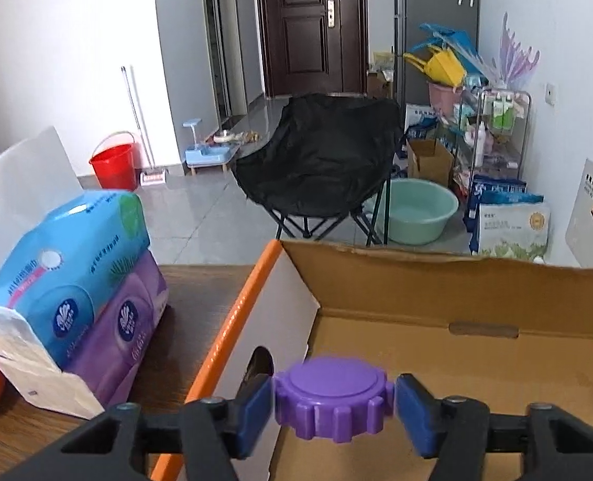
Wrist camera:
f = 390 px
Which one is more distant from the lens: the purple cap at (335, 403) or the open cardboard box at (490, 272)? Farther: the open cardboard box
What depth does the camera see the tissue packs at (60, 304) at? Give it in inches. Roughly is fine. The tissue packs at (60, 304) sits about 8 in away.
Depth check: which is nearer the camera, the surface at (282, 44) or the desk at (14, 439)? the desk at (14, 439)
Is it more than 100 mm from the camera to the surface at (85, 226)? yes
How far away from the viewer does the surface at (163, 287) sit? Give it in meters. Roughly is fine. It's 0.32 m away.
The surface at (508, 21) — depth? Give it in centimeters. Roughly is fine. Around 161 cm.
